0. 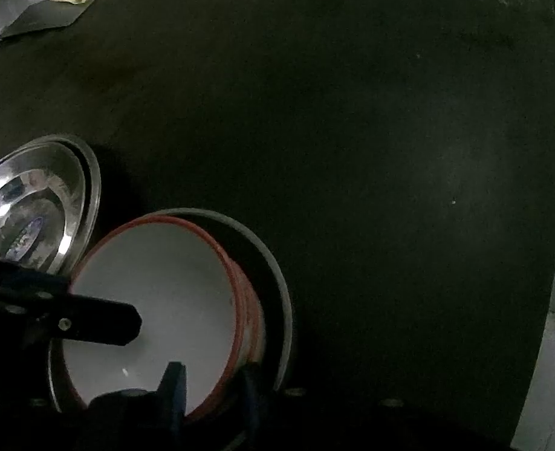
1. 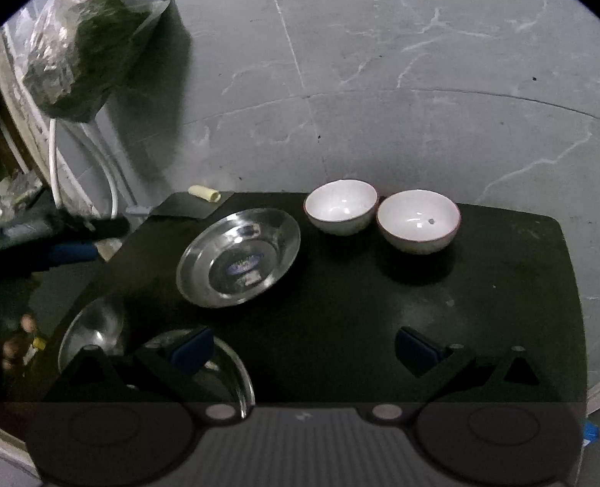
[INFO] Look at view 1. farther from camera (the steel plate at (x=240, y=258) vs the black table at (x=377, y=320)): steel plate
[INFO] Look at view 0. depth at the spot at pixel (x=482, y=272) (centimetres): 20.4
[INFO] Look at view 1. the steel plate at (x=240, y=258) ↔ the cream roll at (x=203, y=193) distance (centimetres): 20.9
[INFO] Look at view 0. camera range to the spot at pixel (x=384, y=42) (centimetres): 30.0
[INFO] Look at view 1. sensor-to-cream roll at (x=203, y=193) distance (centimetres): 49.7
